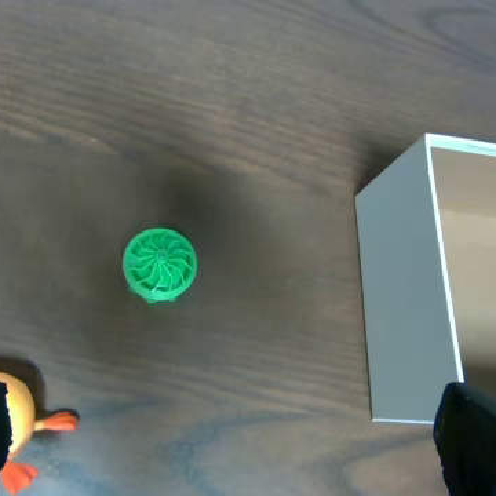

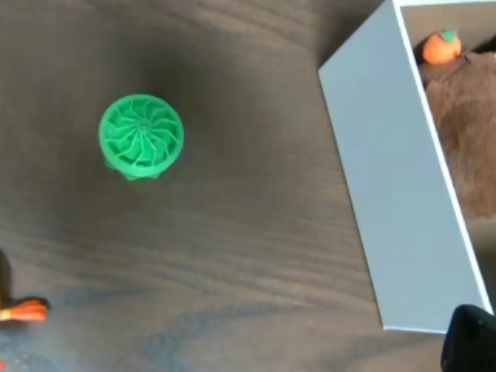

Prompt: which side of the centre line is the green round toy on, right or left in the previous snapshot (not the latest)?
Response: Left.

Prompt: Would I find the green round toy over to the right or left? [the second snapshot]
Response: Left.

